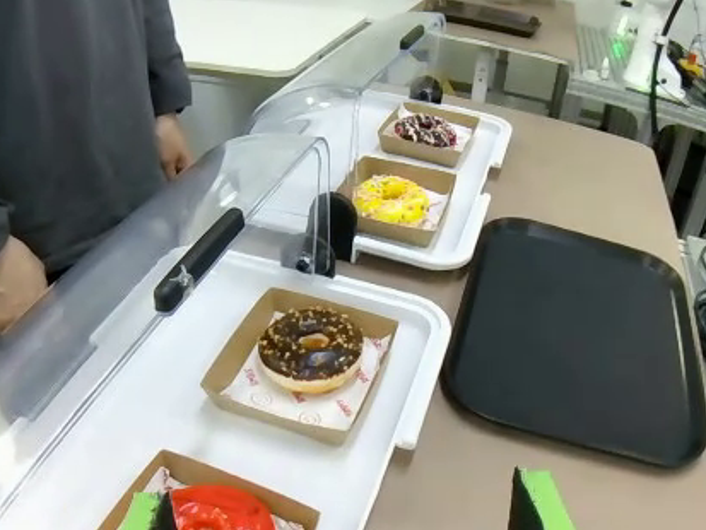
**Depth reading at the surface at 590,206, in cm? Digits only.**
84.4

**What distance is the surface at 558,52 from the camera at, in cm? Digits only.**
169.9

**Judging by depth only, is the surface at 535,447 nearer to the viewer than the surface at 284,228? (yes/no)**
yes

**Distance between the surface at 293,72 and the surface at 590,206 please
(in cm) Digits only.**
65.8

**Camera distance of the surface at 407,332, in cm? Digits only.**
59.3

**What distance separates the surface at 436,414 from the camera, in cm? Digits only.**
52.4

